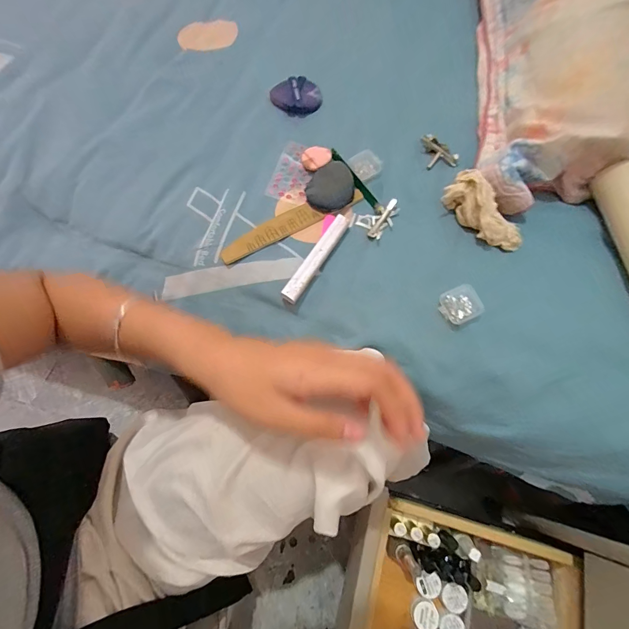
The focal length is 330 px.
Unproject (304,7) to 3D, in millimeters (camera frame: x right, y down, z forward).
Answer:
(-17, -492, 533)

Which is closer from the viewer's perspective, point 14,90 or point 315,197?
point 315,197

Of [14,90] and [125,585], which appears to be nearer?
[125,585]

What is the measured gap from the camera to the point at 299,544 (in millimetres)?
633

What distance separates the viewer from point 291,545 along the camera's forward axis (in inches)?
24.90

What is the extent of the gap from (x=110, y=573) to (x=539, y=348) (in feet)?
1.532

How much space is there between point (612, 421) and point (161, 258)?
19.11 inches

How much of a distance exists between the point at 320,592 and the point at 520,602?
13.31 inches

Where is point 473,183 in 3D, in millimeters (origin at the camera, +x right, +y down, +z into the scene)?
(172, -141, 358)

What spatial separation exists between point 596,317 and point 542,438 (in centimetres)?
13.3

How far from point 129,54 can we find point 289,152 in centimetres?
31.3

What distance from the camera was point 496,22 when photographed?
486 millimetres

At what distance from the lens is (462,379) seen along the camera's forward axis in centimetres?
33.8

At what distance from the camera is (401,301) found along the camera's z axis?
1.160 ft

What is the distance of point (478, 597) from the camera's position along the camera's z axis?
1.439 ft

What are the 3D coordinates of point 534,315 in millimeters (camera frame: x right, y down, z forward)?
(222, 1, 336)

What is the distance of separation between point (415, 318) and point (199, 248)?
248 millimetres

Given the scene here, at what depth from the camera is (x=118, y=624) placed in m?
0.294

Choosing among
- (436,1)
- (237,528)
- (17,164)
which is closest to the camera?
(237,528)

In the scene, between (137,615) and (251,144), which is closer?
(137,615)

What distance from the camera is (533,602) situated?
1.410 ft

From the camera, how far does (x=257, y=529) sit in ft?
0.941

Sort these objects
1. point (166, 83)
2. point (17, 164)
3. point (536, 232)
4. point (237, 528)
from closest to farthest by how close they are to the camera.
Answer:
point (237, 528)
point (536, 232)
point (17, 164)
point (166, 83)
